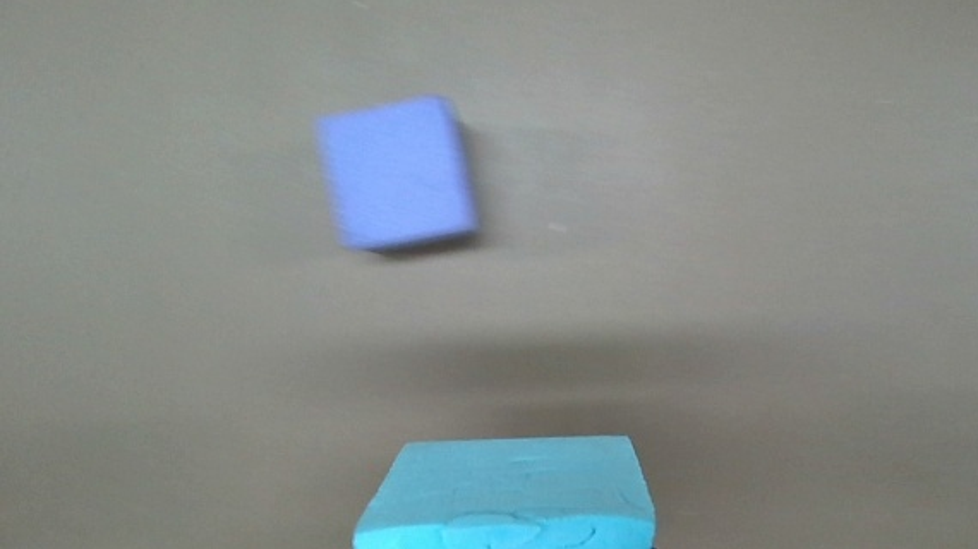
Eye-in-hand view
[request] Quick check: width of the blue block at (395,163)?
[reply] about 6.1 cm
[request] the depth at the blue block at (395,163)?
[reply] about 29.1 cm
